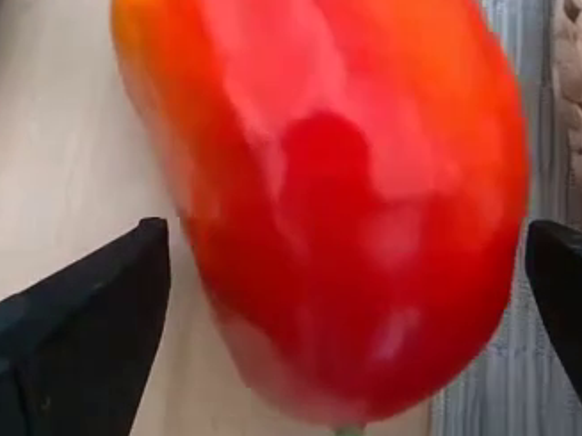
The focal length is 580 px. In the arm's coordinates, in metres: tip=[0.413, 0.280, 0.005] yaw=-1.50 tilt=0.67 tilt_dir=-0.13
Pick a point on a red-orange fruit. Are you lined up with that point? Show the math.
Red-orange fruit: pixel (317, 86)
Spot straight below the gripper: (362, 241)
Error right in the image ≈ -0.015 m
Error up in the image ≈ 0.016 m
Image right, in the arm's axes = (cos(yaw), sin(yaw)) = (cos(-1.50), sin(-1.50)) = (0.071, -0.997)
Image up, in the arm's axes = (-sin(yaw), cos(yaw)) = (0.997, 0.071)
Move = error right × image right + error up × image up = -0.015 × (0.071, -0.997) + 0.016 × (0.997, 0.071) = (0.015, 0.016) m
Target = tip + move = (0.413, 0.280) + (0.015, 0.016) = (0.428, 0.296) m
Distance to move = √(0.015² + 0.016²) = 0.022 m
Lined up (within 0.02 m)? 0.022 ≥ 0.02, so no
